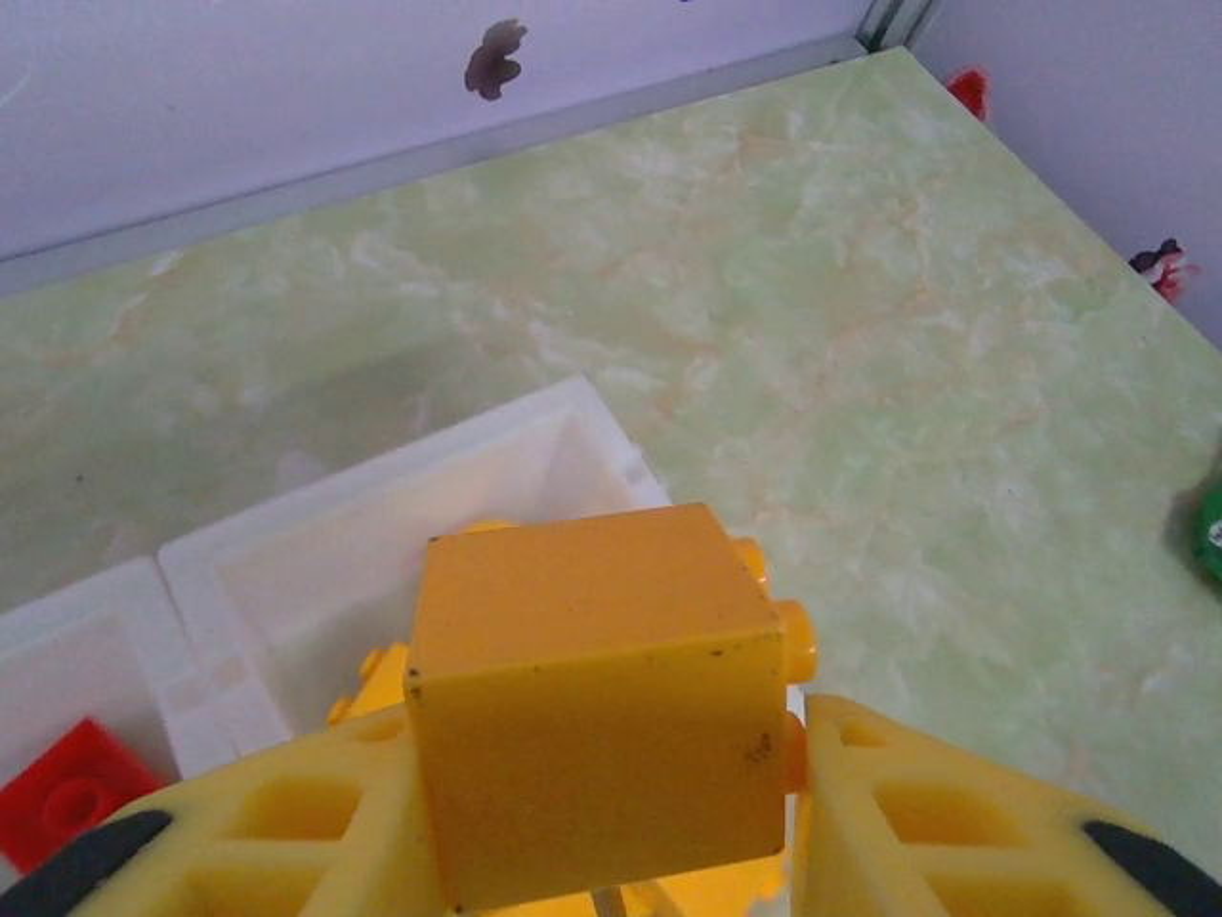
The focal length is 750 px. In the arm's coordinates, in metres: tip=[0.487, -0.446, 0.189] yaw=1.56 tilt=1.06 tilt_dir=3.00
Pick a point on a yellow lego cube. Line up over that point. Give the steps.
Yellow lego cube: at (596, 700)
Spot straight below the gripper: (619, 692)
Gap right in the image: about -0.007 m
Gap up in the image: about -0.006 m
Image right, in the arm's axes = (cos(yaw), sin(yaw)) = (cos(1.56), sin(1.56)) = (0.011, 1.000)
Image up, in the arm's axes = (-sin(yaw), cos(yaw)) = (-1.000, 0.011)
Move = gap right * image right + gap up * image up = -0.007 * (0.011, 1.000) + (-0.006) * (-1.000, 0.011) = (0.006, -0.007) m
Target = tip + move = (0.487, -0.446) + (0.006, -0.007) = (0.493, -0.453) m
Distance to move = sqrt(0.006^2 + (-0.007)^2) = 0.009 m
Lined up already (within 0.02 m)? 0.009 < 0.02, so yes
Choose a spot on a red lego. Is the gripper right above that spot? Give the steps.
Red lego: at (67, 793)
Spot straight below the gripper: (619, 692)
Gap right in the image: about -0.114 m
Gap up in the image: about -0.001 m
Image right, in the arm's axes = (cos(yaw), sin(yaw)) = (cos(1.56), sin(1.56)) = (0.011, 1.000)
Image up, in the arm's axes = (-sin(yaw), cos(yaw)) = (-1.000, 0.011)
Move = gap right * image right + gap up * image up = -0.114 * (0.011, 1.000) + (-0.001) * (-1.000, 0.011) = (0.000, -0.114) m
Target = tip + move = (0.487, -0.446) + (0.000, -0.114) = (0.487, -0.560) m
Distance to move = sqrt(0.000^2 + (-0.114)^2) = 0.114 m
Lined up (within 0.02 m)? 0.114 >= 0.02, so no
